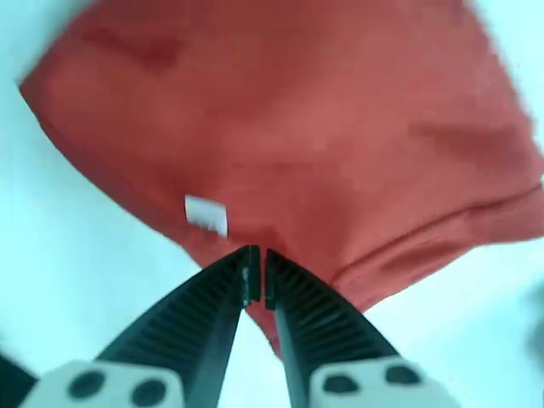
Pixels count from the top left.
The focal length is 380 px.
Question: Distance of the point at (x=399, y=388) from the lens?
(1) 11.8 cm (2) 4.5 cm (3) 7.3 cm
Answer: 3

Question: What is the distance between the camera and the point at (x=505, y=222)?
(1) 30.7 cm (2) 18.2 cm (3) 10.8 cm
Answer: 2

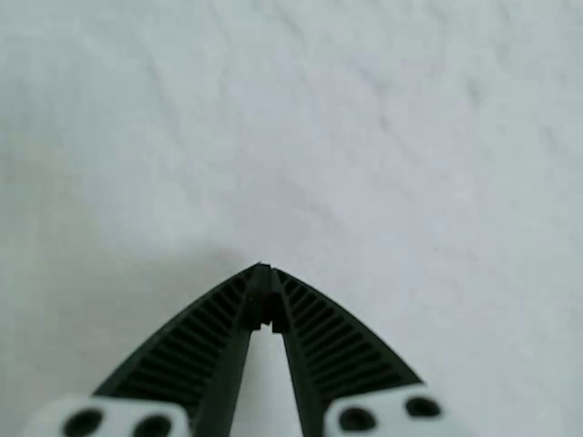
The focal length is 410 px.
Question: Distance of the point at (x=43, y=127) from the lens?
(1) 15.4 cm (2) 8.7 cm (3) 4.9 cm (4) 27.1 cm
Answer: 1

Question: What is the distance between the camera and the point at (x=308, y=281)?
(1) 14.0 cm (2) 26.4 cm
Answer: 1

